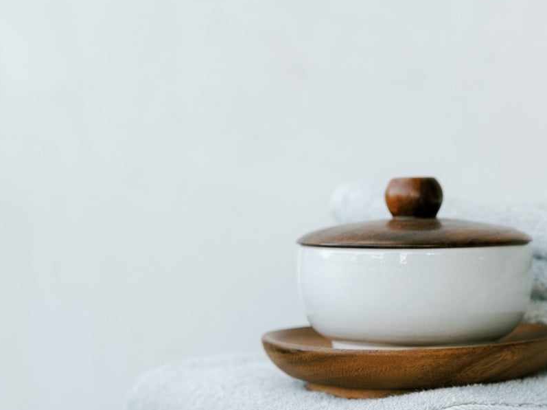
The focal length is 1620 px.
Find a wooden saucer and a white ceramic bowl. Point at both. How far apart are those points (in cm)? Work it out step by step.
Wooden saucer: pixel (409, 360), depth ≈ 69.3 cm
White ceramic bowl: pixel (416, 294), depth ≈ 69.7 cm
Difference across the image ≈ 2.8 cm
Depth difference = 69.7 - 69.3 = 0.4 cm
Distance = √(difference across the image² + depth difference²) = √(2.8² + 0.4²) = 2.8 cm
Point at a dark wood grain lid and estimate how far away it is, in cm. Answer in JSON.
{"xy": [413, 224], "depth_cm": 72.1}
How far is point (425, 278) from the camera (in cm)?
69.6
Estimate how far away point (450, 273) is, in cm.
69.8
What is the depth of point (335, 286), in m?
0.709
